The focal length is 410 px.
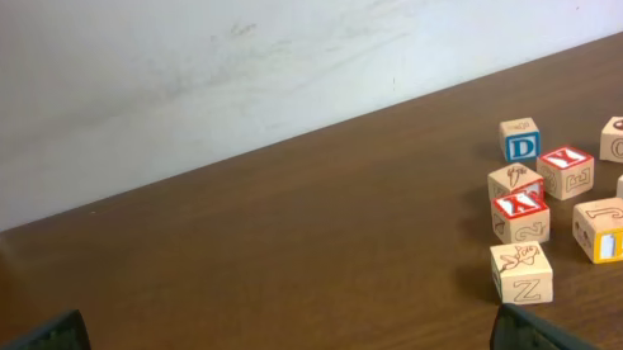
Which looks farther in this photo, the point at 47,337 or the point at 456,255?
the point at 456,255

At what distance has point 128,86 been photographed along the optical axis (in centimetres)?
58.7

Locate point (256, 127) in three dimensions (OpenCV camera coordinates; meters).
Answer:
(-0.084, -0.073, 0.632)

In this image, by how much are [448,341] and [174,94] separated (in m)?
0.49

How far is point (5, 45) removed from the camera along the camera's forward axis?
545 millimetres

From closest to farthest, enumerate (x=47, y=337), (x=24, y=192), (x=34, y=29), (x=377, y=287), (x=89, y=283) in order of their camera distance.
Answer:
(x=47, y=337), (x=377, y=287), (x=89, y=283), (x=34, y=29), (x=24, y=192)

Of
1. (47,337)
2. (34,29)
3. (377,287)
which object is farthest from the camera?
(34,29)

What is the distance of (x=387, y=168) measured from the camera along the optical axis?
0.48m

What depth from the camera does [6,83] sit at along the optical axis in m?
0.57

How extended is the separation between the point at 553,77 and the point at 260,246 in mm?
443

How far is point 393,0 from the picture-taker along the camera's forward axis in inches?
22.28

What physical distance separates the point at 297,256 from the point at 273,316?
71 millimetres

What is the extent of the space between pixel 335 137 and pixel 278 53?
0.14m

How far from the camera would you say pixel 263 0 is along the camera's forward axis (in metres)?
0.55

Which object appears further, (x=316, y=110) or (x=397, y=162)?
(x=316, y=110)

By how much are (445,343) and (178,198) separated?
0.42 meters

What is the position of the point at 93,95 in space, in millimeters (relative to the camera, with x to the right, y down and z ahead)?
(-319, -116, 587)

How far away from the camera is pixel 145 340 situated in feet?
1.16

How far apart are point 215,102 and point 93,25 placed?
189mm

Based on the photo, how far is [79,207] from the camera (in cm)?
65.9

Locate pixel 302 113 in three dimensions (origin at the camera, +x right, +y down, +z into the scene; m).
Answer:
(-0.014, -0.093, 0.629)

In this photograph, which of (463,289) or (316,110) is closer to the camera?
(463,289)

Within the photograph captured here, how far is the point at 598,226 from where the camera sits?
0.28m
